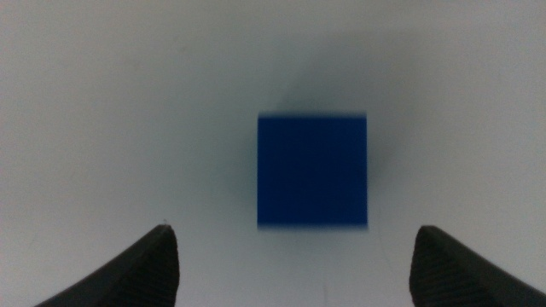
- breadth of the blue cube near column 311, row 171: 5 cm
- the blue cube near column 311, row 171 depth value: 17 cm
